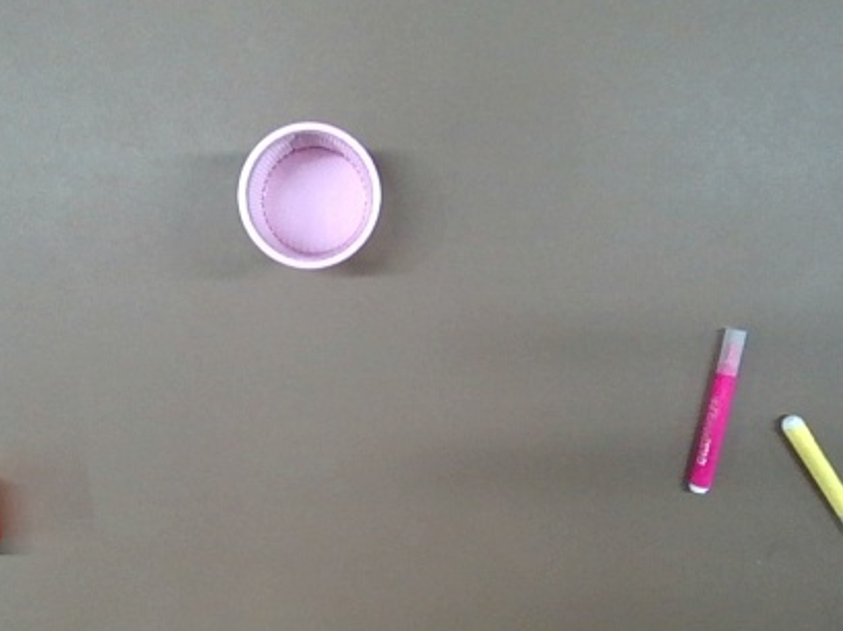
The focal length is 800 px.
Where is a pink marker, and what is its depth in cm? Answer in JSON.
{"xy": [732, 345], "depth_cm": 61.4}
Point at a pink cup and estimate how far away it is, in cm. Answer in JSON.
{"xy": [312, 186], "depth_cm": 58.7}
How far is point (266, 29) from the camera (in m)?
0.569
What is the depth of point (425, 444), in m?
0.638
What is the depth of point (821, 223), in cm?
59.9
